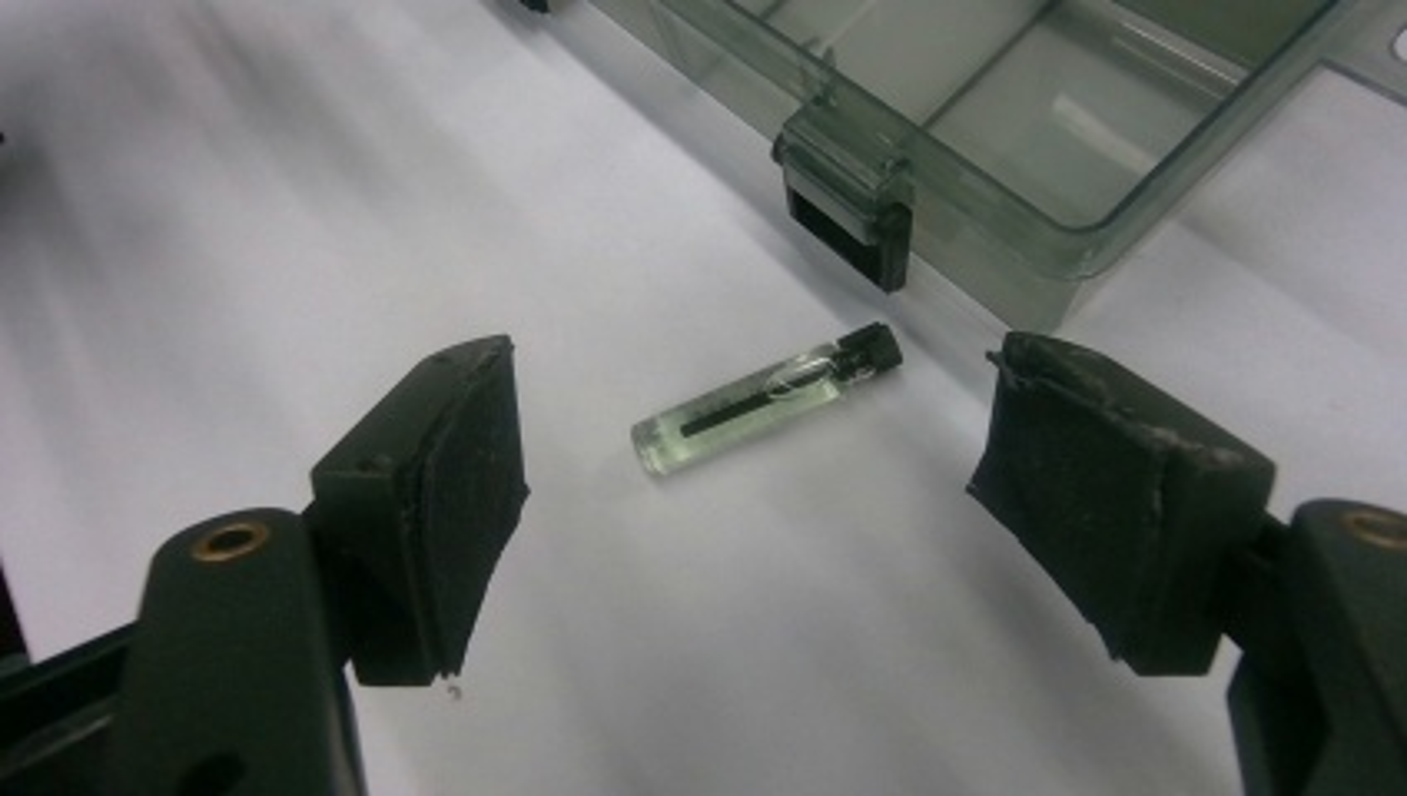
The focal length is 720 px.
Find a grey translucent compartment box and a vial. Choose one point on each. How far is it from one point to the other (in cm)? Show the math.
Grey translucent compartment box: pixel (993, 127), depth ≈ 14.1 cm
Vial: pixel (695, 429), depth ≈ 13.7 cm
Offset in the image plane ≈ 8.3 cm
Depth offset = 14.1 - 13.7 = 0.4 cm
Straight-line distance = √(offset in the image plane² + depth offset²) = √(8.3² + 0.4²) = 8.3 cm
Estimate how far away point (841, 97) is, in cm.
10.5
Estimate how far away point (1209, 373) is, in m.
0.118
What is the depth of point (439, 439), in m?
0.077
